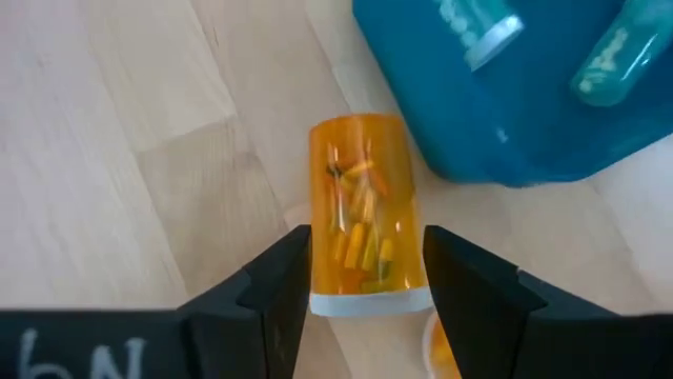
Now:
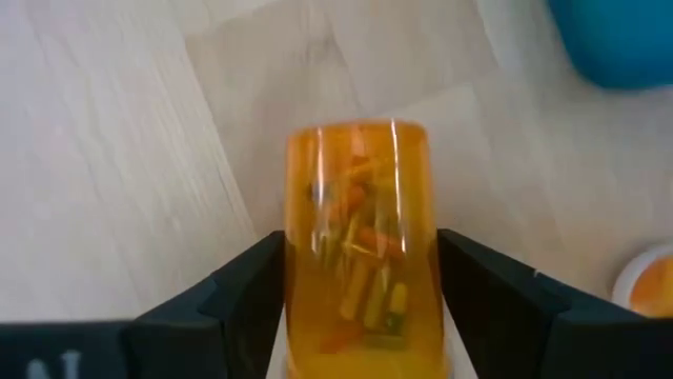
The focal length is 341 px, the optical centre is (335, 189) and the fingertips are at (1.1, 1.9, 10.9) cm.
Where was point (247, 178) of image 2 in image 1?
[186, 261]
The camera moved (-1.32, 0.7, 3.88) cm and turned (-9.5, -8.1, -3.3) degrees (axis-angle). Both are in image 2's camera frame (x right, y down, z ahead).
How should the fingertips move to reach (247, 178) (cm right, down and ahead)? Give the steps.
Match in image 1: (186, 261)
Lens distortion: small
Corrected for the turn = (186, 261) rotated by (9.5, 8.1, 3.3) degrees = (241, 195)
Shift in y = 195 - 178 = 17 px
Pixels from centre = 195 - 189 = 6 px
Depth = (focal length × move down - pixels from centre × move ahead) / shift = (341 × 0.7 - 6 × 3.88) / 17 = (238.7 - 23.28) / 17 = 215.42 / 17 = 12.7 cm
Right of the camera = (x - centre x) × depth / focal length = (247 - 335) × 12.7 / 341 = -3.3 cm
Down from the camera = (y - centre y) × depth / focal length = (178 - 189) × 12.7 / 341 = -0.4 cm
From the fingertips = (right, down, depth) - fingertips = (-3.3, -0.4, 12.7) - (1.1, 1.9, 10.9) = (-4.4, -2.3, 1.8) cm
Between the fingers? no
